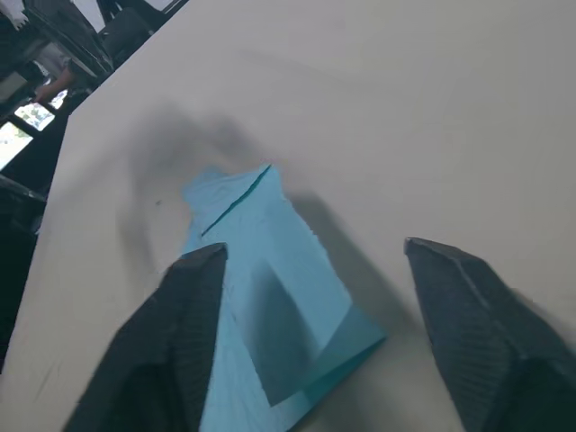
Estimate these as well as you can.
- further back: the spot at pixel (449, 274) or the spot at pixel (406, 242): the spot at pixel (406, 242)
- viewer distance to the spot at pixel (363, 410): 8.7 centimeters
- camera-to-spot at pixel (49, 361) distance: 18.3 centimeters
- the spot at pixel (198, 241) vs the spot at pixel (205, 108) nearer camera: the spot at pixel (198, 241)
